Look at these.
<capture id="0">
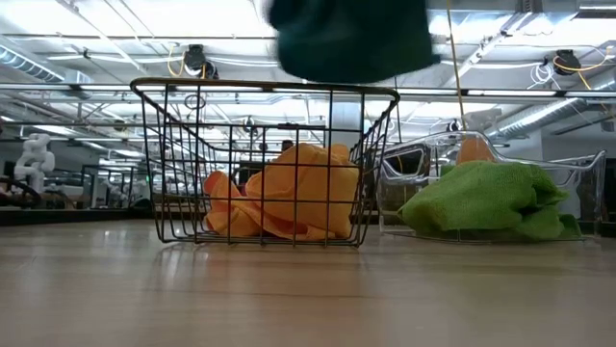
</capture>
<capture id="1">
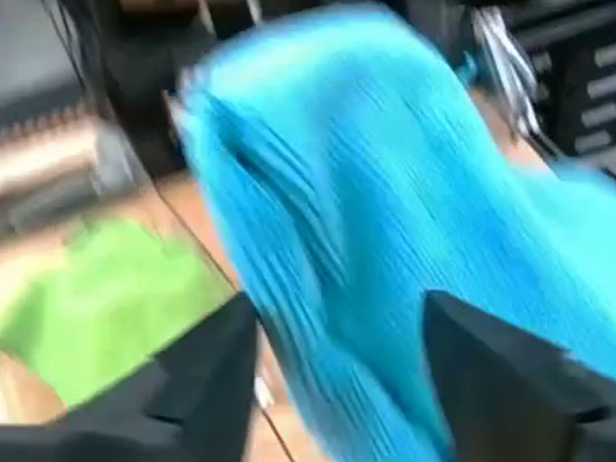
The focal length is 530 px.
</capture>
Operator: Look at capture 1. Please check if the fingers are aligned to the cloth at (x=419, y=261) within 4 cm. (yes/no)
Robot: yes
